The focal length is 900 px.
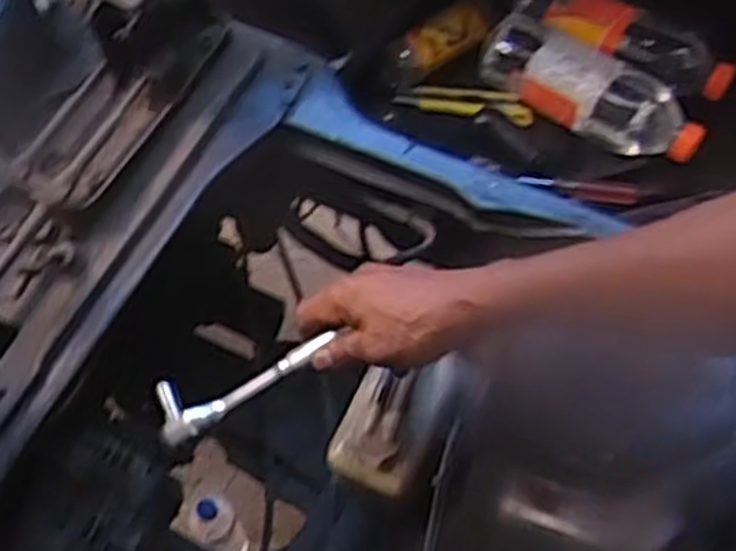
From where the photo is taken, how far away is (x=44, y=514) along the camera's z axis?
0.670 m

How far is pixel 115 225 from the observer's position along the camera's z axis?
70.0 centimetres

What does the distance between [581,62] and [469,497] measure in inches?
19.93

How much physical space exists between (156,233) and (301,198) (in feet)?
1.103

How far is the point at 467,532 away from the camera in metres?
0.660

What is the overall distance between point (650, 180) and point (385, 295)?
453 mm

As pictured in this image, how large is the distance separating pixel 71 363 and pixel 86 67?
0.816ft

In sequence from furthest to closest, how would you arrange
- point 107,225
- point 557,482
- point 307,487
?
point 307,487 → point 107,225 → point 557,482

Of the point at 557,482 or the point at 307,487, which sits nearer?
the point at 557,482

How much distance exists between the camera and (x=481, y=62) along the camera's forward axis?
1010 mm

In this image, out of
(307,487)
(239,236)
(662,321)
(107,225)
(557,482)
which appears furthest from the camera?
(239,236)

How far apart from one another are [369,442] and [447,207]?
0.637ft

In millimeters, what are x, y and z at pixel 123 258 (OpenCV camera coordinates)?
(-189, -13, 688)

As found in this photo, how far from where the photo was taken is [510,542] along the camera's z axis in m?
0.635

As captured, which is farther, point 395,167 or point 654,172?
point 654,172

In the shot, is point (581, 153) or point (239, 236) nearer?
point (581, 153)

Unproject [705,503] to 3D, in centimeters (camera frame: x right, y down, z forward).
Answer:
(22.0, 15.0, 59.1)

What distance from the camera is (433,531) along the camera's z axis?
677 mm

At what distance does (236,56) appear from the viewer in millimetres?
766

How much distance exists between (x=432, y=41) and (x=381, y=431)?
19.50 inches

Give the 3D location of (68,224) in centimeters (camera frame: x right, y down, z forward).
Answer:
(-23.3, -4.0, 69.2)

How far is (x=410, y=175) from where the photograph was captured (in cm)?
72.0

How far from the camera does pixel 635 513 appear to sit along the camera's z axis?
601 millimetres
